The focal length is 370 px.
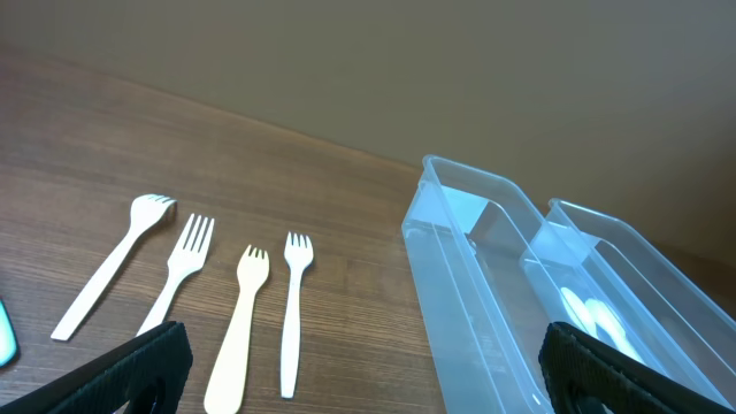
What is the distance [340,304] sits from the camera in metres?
0.333

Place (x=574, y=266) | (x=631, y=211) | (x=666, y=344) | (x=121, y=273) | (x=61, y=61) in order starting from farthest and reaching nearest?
(x=631, y=211) > (x=61, y=61) > (x=574, y=266) > (x=666, y=344) > (x=121, y=273)

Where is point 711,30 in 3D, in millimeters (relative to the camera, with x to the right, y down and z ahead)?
(512, -265, 553)

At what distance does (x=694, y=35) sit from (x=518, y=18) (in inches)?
10.86

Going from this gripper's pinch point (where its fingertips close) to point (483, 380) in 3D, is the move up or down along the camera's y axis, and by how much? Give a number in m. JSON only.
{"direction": "down", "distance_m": 0.080}

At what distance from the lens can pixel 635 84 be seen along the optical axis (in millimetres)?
594

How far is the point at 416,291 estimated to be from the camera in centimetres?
38.3

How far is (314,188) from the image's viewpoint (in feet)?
1.572

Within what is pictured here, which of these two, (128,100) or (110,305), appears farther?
(128,100)

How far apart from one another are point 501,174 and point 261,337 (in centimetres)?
53.7

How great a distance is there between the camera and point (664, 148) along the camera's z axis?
66.5 cm

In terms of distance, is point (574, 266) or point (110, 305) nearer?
point (110, 305)

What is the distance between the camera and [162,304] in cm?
27.0

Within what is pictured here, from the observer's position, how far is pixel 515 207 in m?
0.457

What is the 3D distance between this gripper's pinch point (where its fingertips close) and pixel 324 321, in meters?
0.227

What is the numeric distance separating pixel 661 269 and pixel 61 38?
0.837 meters

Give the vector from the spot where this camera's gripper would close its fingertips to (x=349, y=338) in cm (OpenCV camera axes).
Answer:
(-1.5, 7.3, 21.0)

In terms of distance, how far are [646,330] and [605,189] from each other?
0.450 metres

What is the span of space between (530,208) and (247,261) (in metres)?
0.318

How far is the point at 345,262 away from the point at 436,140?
33.2cm

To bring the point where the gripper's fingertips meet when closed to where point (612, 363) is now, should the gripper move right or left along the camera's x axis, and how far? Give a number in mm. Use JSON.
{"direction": "right", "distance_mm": 47}

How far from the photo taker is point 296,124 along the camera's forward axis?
60.3cm

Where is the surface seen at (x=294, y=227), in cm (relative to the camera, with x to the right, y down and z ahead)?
(-7.8, 2.0, 40.1)

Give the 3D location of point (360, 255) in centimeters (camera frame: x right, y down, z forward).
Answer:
(-0.8, 5.1, 40.0)

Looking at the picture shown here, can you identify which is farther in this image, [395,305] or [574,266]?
[574,266]

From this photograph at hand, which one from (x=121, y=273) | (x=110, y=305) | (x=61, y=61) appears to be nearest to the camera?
(x=110, y=305)

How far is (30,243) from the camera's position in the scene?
0.274 metres
